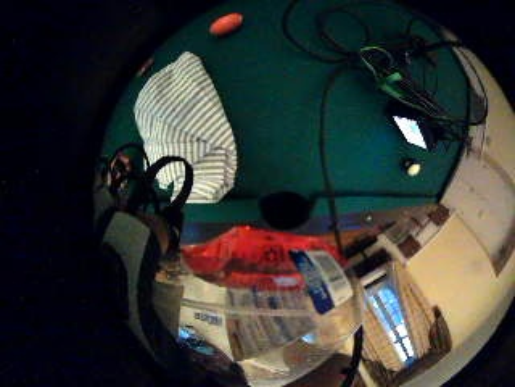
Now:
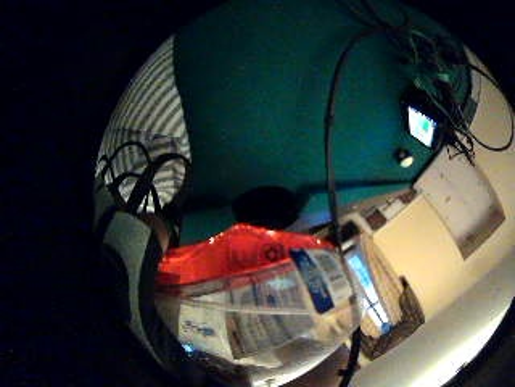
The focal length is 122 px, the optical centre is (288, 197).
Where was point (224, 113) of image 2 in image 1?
[257, 140]
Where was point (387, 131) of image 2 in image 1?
[386, 142]
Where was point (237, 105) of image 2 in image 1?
[264, 135]
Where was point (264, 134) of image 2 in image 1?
[282, 153]
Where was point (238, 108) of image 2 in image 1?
[265, 137]
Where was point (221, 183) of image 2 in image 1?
[253, 184]
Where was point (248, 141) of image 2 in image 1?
[272, 157]
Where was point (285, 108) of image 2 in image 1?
[293, 136]
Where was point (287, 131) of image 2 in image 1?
[296, 150]
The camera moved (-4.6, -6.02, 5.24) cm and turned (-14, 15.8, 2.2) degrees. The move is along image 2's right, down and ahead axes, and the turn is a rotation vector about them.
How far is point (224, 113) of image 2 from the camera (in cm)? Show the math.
Match in image 1: (257, 140)
Lens distortion: too large to triangulate
Depth by eye ≈ 10.3 cm
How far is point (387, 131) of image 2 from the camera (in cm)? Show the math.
Match in image 1: (386, 142)
Lens distortion: too large to triangulate
Depth by eye ≈ 19.6 cm
